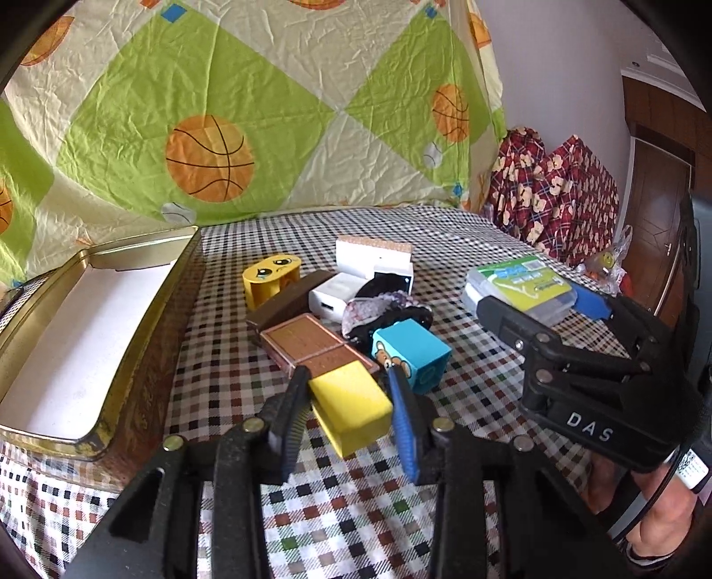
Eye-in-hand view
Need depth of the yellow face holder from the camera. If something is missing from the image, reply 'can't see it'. 0.214 metres.
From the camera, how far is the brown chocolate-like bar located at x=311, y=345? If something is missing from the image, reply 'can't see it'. 0.168 metres.
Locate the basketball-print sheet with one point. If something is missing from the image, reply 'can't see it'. x=248, y=112
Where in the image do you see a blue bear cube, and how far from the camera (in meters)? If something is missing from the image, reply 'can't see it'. x=412, y=353, 0.147 metres
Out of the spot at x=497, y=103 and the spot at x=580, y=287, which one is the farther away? The spot at x=497, y=103.
